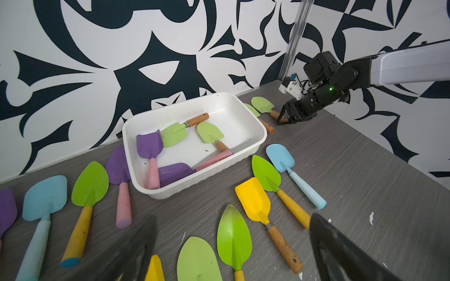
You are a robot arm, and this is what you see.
Operator: Would the pale blue shovel near (282, 159) have to shift left in the image to move horizontally toward the lime green shovel near (91, 185)?
Robot: yes
Operator: To shift a digital zoom from framing the lime green shovel near (91, 185) to framing the pale blue shovel near (282, 159), which horizontal direction must the view pan in the image, left or right?
Robot: right
